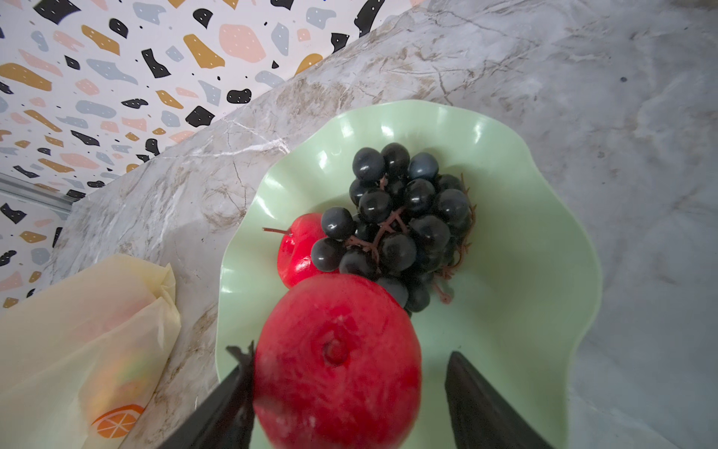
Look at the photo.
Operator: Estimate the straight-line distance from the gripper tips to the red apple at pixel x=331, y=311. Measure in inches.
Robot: 1.2 in
